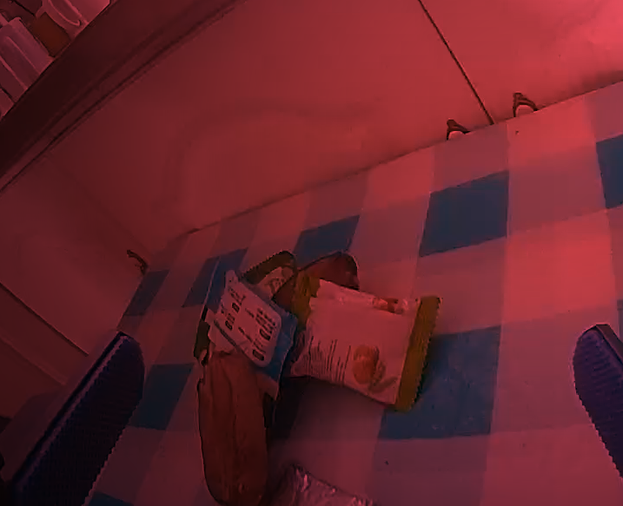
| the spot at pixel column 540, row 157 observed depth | 29cm. |
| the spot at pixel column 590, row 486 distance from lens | 16cm. |
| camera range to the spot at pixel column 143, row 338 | 44cm. |
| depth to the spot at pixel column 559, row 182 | 27cm. |
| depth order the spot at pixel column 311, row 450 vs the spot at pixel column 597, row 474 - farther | The spot at pixel column 311, row 450. |
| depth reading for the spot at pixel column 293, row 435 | 27cm. |
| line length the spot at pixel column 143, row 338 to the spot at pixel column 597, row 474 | 37cm. |
